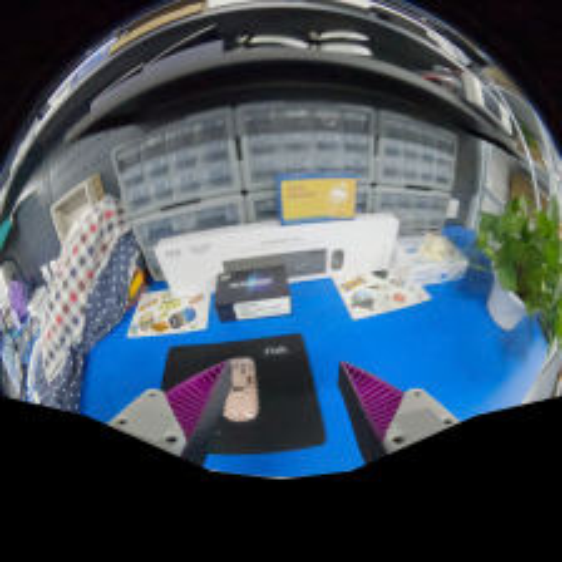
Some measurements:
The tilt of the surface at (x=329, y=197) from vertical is 1 degree.
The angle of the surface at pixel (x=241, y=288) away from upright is 87 degrees.
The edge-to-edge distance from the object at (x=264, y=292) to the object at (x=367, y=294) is 11.3 cm.
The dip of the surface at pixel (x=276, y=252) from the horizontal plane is 89 degrees.
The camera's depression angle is 39 degrees.
